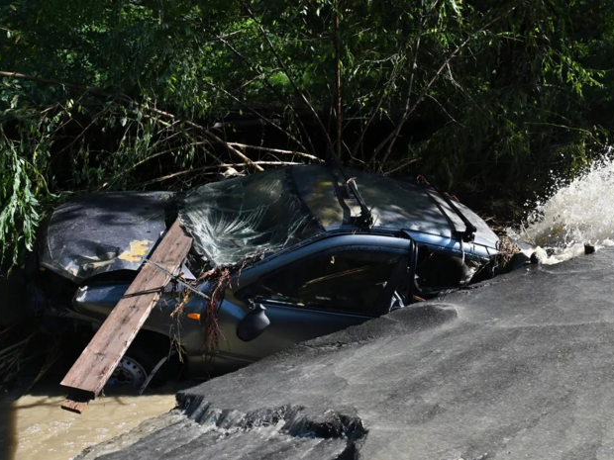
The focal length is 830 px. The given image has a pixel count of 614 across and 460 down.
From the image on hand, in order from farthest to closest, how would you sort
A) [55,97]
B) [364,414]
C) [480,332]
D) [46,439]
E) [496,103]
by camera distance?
[496,103] → [55,97] → [46,439] → [480,332] → [364,414]

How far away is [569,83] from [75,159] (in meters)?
6.23

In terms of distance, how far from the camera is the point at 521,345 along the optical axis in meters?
4.17

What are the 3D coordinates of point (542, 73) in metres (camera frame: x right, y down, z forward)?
(2.79, -1.86, 9.76)

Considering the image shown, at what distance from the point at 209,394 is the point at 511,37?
255 inches

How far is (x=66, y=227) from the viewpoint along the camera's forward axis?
6.61 m

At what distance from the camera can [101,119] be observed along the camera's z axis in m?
8.12

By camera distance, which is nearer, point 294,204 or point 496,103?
point 294,204

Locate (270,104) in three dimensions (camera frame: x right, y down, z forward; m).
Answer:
(-0.43, -1.49, 9.86)

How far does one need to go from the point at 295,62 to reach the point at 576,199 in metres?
3.35

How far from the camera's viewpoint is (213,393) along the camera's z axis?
13.4 ft

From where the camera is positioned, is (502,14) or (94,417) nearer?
(94,417)

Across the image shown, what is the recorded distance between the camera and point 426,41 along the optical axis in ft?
28.8

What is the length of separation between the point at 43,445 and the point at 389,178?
351 cm

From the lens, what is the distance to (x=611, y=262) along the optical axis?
571cm

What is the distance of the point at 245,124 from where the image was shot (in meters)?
9.89

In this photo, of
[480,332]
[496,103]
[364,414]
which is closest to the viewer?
[364,414]

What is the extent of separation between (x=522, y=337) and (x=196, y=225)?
2999 millimetres

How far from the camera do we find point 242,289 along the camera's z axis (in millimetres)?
5914

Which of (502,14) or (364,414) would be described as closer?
(364,414)

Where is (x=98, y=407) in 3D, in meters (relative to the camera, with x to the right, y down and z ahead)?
(-1.54, 1.31, 6.20)

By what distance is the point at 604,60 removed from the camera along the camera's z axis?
1233 cm

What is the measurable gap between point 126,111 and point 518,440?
18.7 ft
